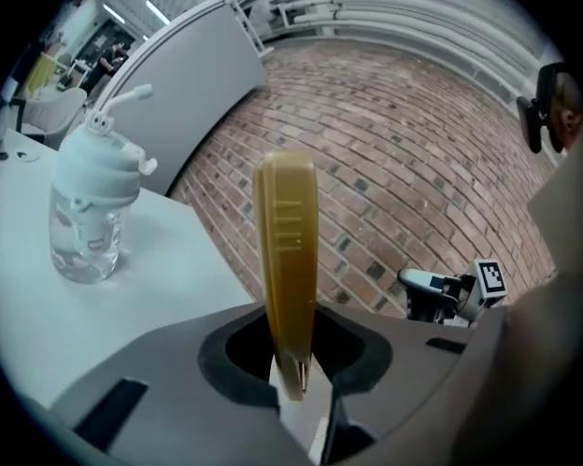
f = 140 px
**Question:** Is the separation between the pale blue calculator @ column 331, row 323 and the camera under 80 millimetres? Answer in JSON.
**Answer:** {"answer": null}

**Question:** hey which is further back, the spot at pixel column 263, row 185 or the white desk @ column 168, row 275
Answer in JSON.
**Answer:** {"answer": "white desk @ column 168, row 275"}

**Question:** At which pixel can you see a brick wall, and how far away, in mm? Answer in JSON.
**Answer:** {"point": [391, 162], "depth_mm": 368}

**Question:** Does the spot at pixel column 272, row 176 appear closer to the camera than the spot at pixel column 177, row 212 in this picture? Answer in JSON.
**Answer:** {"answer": true}

